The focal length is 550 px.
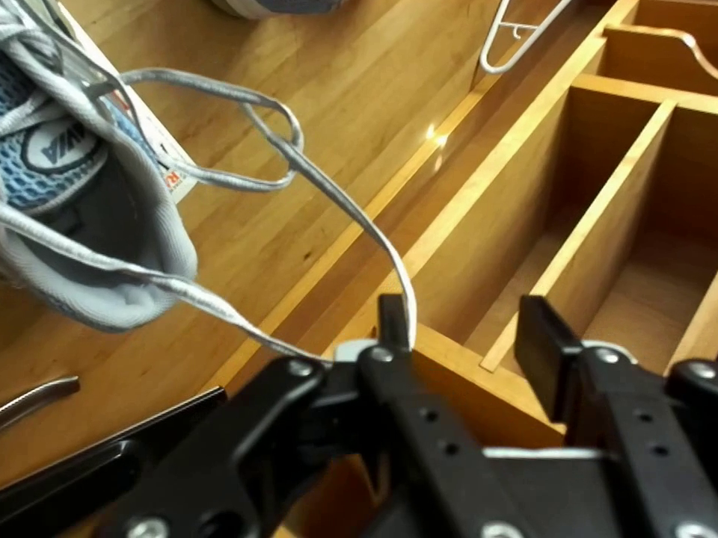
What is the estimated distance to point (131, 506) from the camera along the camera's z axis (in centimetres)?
8.2

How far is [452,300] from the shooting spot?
0.44 metres

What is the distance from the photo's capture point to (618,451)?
0.09 metres

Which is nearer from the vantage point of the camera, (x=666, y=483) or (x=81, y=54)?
(x=666, y=483)

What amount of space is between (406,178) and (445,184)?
59 millimetres

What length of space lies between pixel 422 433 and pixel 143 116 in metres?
0.28

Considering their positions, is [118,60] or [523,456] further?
[118,60]

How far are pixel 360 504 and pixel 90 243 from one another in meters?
0.33

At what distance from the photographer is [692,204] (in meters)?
0.46

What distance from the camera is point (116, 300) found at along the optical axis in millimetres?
220

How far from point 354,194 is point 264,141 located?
0.14 metres

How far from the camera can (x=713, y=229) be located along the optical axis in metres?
0.46

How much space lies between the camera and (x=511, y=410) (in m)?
0.30

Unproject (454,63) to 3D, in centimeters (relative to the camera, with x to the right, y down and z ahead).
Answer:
(10.4, -22.5, 60.0)

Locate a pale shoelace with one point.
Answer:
[200,294]

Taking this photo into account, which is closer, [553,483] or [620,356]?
[553,483]

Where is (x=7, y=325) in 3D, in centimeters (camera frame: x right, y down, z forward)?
(-21.7, 3.5, 34.1)

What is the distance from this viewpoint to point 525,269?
52.4 cm
